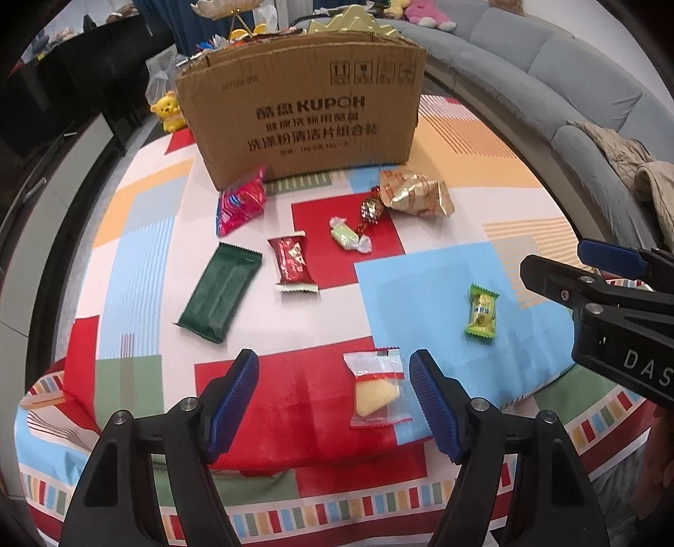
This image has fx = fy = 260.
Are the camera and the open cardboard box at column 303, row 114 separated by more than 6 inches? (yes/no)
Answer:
Yes.
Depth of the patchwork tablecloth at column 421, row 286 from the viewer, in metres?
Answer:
0.215 metres, roughly.
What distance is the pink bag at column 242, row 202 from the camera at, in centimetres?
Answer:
The pink bag at column 242, row 202 sits about 22.9 centimetres away.
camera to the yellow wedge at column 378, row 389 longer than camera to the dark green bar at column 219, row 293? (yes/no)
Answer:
No.
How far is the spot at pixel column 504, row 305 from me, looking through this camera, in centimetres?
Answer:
Close to 20.4 centimetres.
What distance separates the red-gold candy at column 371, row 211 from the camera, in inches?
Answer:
Depth: 9.2 inches.
